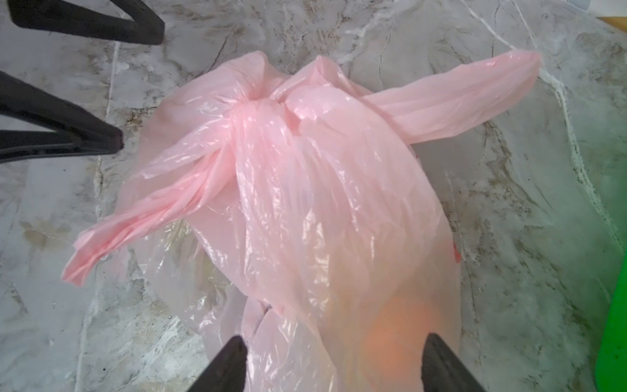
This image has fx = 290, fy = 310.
Prompt: From the camera, how far is pixel [539, 374]? Round it. Don't use digits.
Response: Twenty-three centimetres.

Prompt: Is the camera closer to pixel [401, 15] than to pixel [558, 306]?
Response: No.

Prompt: Is pixel [127, 338] nearer to the point the photo was taken from than pixel [38, 80]?
Response: Yes.

Prompt: depth check: pixel [388, 58] beyond pixel [506, 306]?
Response: Yes.

Prompt: Give an estimate of the distance between pixel [388, 58] and pixel [539, 374]. Round it. Don't use digits.
Response: Thirty-three centimetres.

